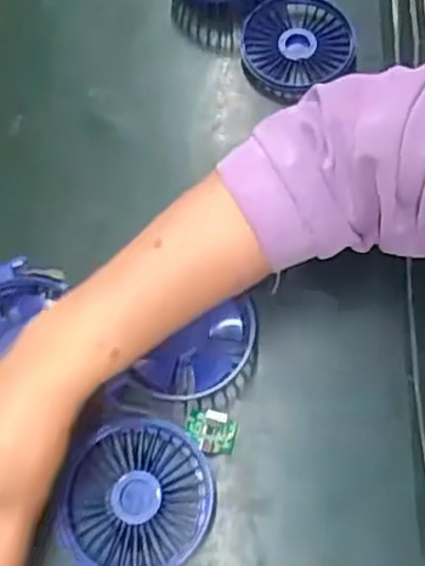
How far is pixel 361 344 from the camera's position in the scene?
465 mm

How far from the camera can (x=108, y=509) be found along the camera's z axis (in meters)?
0.44

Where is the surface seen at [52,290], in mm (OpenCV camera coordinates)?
(-103, 5, 482)

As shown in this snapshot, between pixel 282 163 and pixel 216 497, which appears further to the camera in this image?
pixel 216 497

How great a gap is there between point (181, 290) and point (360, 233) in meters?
0.12

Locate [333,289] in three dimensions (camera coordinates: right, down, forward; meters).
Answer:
(0.079, 0.004, 0.473)

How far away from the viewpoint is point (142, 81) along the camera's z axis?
55.9 centimetres

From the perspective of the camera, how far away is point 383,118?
36.0 centimetres

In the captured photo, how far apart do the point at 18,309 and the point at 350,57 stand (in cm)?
30.7

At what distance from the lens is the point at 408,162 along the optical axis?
35.3 cm

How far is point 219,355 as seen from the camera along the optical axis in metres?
0.47

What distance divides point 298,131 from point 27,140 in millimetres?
239

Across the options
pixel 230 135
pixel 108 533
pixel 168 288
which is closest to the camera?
pixel 168 288

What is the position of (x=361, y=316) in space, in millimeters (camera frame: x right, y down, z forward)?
(97, 22, 468)

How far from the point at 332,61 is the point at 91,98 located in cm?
18.6

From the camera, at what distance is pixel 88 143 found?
54.6 cm

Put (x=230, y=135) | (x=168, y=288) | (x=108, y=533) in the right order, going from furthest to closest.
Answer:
(x=230, y=135) > (x=108, y=533) > (x=168, y=288)

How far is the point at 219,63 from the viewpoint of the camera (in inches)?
22.39

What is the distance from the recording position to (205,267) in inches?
15.35

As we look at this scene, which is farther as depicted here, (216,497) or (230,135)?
(230,135)

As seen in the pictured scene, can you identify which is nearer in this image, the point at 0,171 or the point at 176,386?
the point at 176,386

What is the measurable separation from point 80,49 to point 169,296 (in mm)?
273

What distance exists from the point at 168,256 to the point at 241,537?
0.592ft
